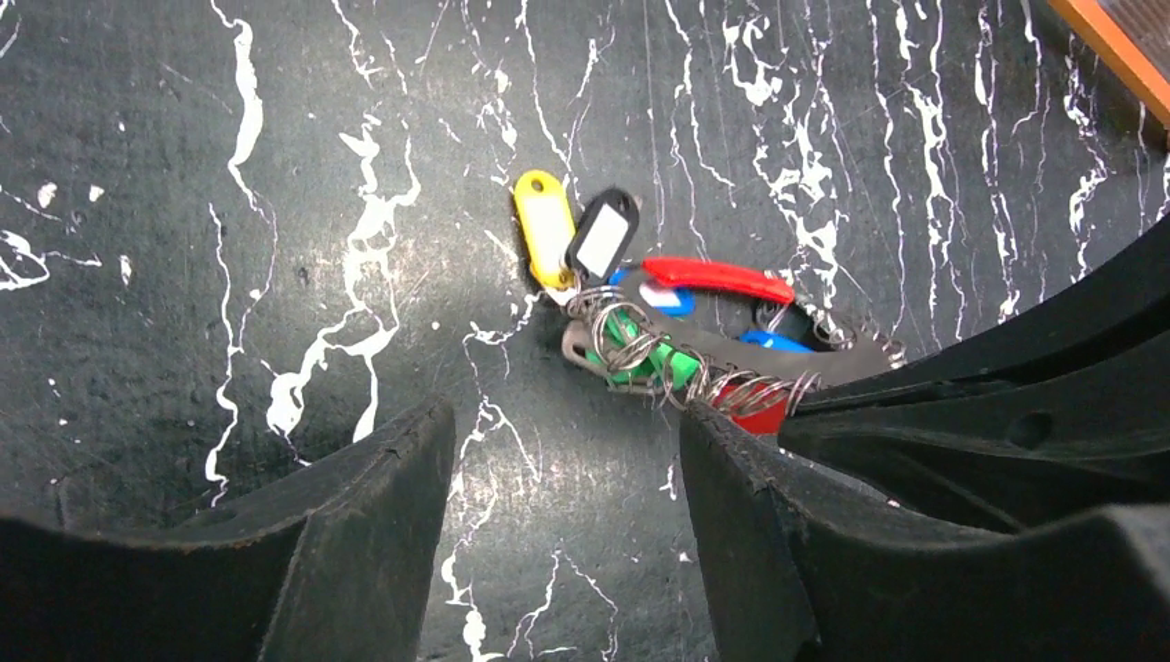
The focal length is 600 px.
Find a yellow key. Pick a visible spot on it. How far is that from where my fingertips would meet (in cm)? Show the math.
Where the fingertips would meet: pixel (564, 408), depth ≈ 14.9 cm
Yellow key: pixel (542, 203), depth ≈ 23.7 cm
Ahead = object depth - fingertip depth = 23.7 - 14.9 = 8.8 cm
Right of the fingertips ≈ -1.0 cm
Down from the fingertips ≈ -7.1 cm
Straight-line distance = √(ahead² + right² + down²) = √(8.8² + (-1.0)² + (-7.1)²) = 11.4 cm
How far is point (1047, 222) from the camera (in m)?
0.394
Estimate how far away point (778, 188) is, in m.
0.297
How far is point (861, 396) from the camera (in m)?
0.167
